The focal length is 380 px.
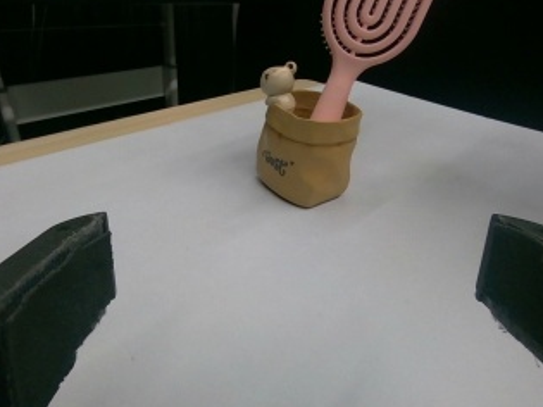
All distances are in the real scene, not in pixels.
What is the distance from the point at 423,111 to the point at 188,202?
16.59 inches

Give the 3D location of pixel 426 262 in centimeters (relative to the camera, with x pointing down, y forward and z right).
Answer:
(4.3, 27.5, 11.3)

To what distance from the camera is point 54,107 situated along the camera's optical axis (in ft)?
5.074

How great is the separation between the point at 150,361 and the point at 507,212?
326mm

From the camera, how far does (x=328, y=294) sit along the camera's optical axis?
0.238 meters

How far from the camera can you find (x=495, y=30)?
0.743m

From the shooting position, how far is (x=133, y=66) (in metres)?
1.728

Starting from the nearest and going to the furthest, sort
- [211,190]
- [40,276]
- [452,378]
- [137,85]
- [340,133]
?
[40,276] → [452,378] → [340,133] → [211,190] → [137,85]

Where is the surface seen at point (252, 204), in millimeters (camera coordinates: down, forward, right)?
(1, 315, -16)

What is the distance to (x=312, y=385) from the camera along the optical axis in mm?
186

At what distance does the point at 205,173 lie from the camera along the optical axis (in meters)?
0.353

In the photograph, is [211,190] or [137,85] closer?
[211,190]

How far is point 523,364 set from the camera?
0.688 feet

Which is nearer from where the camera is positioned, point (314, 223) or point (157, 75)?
point (314, 223)

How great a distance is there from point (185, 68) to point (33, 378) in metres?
2.040

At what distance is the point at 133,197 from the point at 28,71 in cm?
147.7

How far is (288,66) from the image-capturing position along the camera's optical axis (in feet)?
0.977
